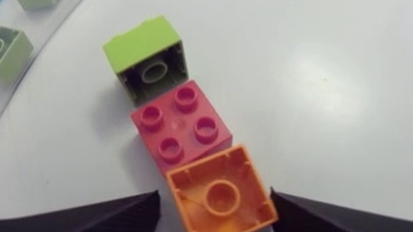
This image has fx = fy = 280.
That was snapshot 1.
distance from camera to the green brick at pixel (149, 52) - 11.4 centimeters
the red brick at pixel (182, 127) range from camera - 11.2 centimeters
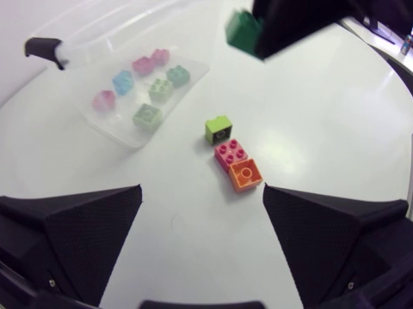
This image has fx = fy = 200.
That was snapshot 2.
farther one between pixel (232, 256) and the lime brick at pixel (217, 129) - the lime brick at pixel (217, 129)
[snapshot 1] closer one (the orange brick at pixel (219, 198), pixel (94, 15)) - the orange brick at pixel (219, 198)
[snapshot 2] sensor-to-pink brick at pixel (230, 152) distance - 24.6 centimeters
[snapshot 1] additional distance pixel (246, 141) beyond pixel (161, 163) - 2.3 centimeters
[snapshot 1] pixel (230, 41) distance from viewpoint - 15.3 centimeters
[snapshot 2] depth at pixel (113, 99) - 17.0 centimeters
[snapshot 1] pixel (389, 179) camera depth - 11.5 centimeters
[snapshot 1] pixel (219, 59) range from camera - 14.8 centimeters
